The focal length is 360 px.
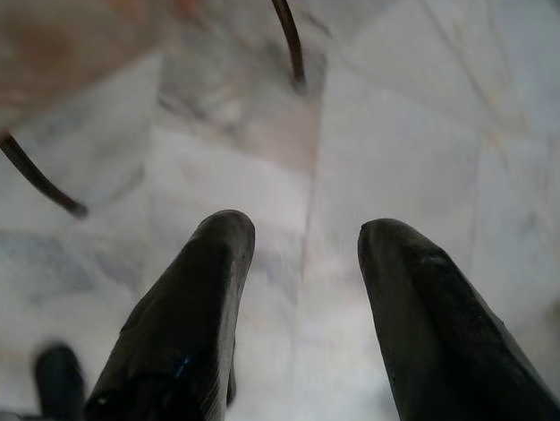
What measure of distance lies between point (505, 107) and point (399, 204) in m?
0.362

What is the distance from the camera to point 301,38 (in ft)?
2.323

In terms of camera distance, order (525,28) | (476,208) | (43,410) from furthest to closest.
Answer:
(525,28) → (476,208) → (43,410)

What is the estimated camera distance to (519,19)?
826 millimetres

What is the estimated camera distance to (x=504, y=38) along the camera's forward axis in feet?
2.687

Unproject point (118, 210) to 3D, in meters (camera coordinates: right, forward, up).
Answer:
(-0.296, 0.660, 0.000)

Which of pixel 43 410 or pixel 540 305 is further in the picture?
pixel 540 305

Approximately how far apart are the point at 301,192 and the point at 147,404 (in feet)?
2.049

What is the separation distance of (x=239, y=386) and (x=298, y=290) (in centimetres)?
20.4

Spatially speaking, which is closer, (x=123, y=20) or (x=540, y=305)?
(x=123, y=20)

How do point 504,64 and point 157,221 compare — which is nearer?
point 157,221

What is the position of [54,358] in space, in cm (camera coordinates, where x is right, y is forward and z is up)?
(-39.7, 63.4, -26.0)

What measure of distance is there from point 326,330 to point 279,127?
0.393 metres

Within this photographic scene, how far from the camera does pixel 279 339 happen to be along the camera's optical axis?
669 millimetres

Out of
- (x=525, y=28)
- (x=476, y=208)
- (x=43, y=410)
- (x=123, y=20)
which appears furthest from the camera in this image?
(x=525, y=28)

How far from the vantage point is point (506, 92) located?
80.4 cm

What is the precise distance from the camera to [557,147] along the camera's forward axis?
0.797 m

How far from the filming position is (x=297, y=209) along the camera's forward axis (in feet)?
2.253

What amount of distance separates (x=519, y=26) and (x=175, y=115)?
801 millimetres

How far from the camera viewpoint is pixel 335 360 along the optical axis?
673 millimetres

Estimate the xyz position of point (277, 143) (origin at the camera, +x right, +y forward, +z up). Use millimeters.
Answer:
(-5, 691, 127)

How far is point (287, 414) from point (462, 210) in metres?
0.518

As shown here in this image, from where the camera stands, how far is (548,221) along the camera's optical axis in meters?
0.766
